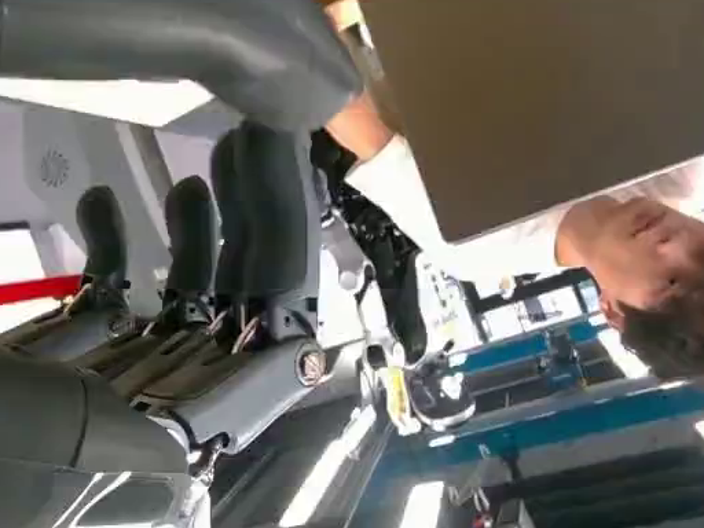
point 585,13 camera range = 32 cm
lens-to-point 609,426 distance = 430 cm
point 645,424 camera distance = 421 cm
point 539,422 distance from viewpoint = 441 cm
